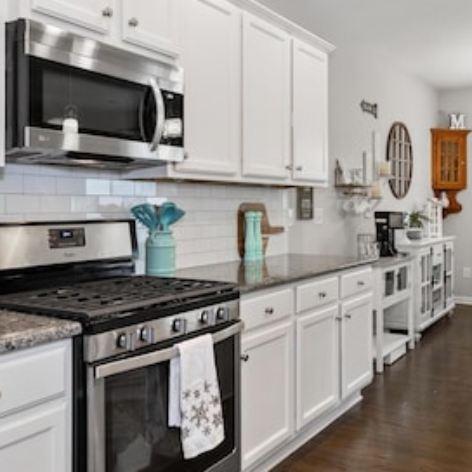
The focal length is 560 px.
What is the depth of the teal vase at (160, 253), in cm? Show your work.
Edges: (160, 230), (160, 275)
Physical size ≈ 20.6 cm
Apparent size = 275 − 230 = 45 px
Depth = focal length × physical size / apparent size = 560 × 20.6 / 45 = 256.4 cm
